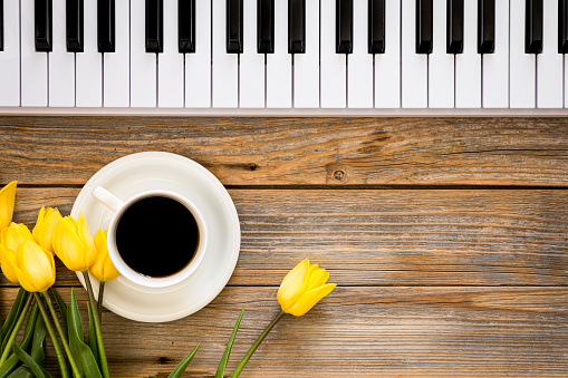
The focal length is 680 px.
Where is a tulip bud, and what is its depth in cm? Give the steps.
Pixel: (74, 243)
Endpoints: (65, 216), (83, 270)
Apparent size = sqrt((83 - 65)**2 + (270 - 216)**2) = 57 px
True size ~ 4.5 cm
Distance = focal length * true size / apparent size = 680 * 4.5 / 57 = 53.7 cm
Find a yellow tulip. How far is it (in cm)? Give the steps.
Pixel: (304, 288)
Endpoints: (282, 309), (324, 269)
Apparent size = sqrt((324 - 282)**2 + (309 - 269)**2) = 58 px
True size ~ 4.9 cm
Distance = focal length * true size / apparent size = 680 * 4.9 / 58 = 57.4 cm
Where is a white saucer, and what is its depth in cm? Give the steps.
Pixel: (201, 196)
Endpoints: (147, 152), (188, 315)
Apparent size = sqrt((188 - 147)**2 + (315 - 152)**2) = 168 px
True size ~ 14.9 cm
Distance = focal length * true size / apparent size = 680 * 14.9 / 168 = 60.3 cm
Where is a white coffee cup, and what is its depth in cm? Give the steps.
Pixel: (114, 225)
Endpoints: (93, 191), (194, 271)
Apparent size = sqrt((194 - 93)**2 + (271 - 191)**2) = 129 px
True size ~ 10.6 cm
Distance = focal length * true size / apparent size = 680 * 10.6 / 129 = 55.9 cm
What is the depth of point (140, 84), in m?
0.574
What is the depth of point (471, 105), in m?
0.581
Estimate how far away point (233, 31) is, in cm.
56.2
